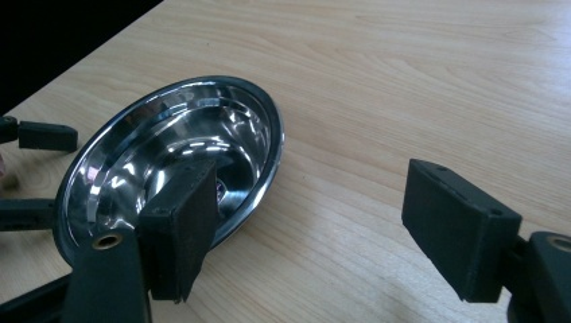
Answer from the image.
the bowl at (167, 162) distance from lens	207 millimetres.
larger camera distance the spot at pixel (156, 74) or the spot at pixel (342, 154)	The spot at pixel (156, 74).
the spot at pixel (437, 217) range from camera	82 millimetres.
front-most of the spot at pixel (377, 279), the spot at pixel (23, 267)	The spot at pixel (377, 279).
